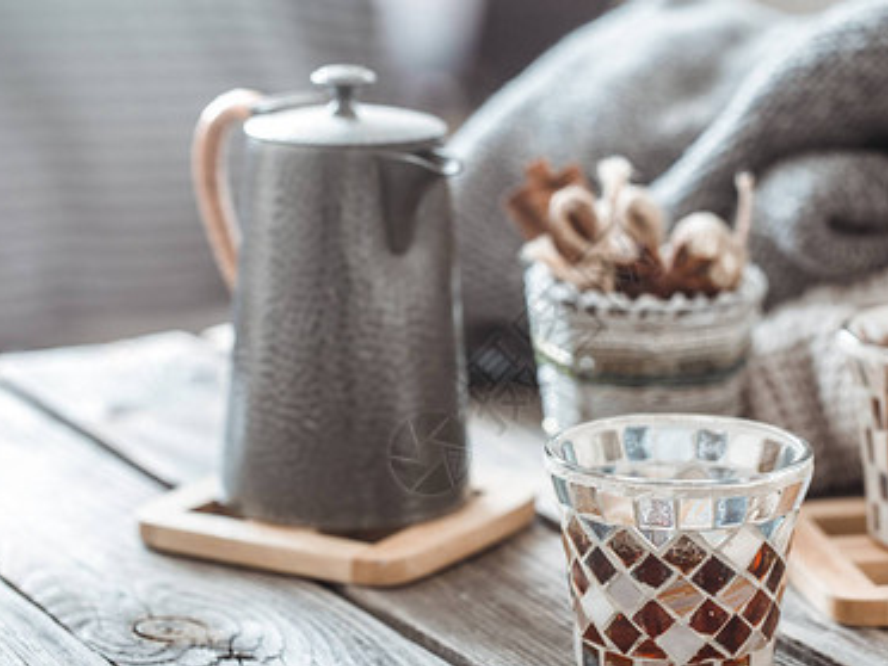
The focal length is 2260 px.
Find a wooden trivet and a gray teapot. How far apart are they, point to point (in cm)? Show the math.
Wooden trivet: at (335, 555), depth: about 90.7 cm
Gray teapot: at (337, 309), depth: about 91.1 cm
Gap in the image plane: about 9.9 cm
Depth gap = 91.1 - 90.7 = 0.4 cm
Distance = sqrt(gap in the image plane^2 + depth gap^2) = sqrt(9.9^2 + 0.4^2) = 9.9 cm
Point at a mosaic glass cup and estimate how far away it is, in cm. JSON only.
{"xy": [676, 547], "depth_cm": 78.8}
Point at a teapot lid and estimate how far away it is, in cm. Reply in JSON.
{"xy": [344, 118], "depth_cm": 91.5}
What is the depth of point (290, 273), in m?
0.916
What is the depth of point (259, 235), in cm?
92.4
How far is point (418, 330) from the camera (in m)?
0.927
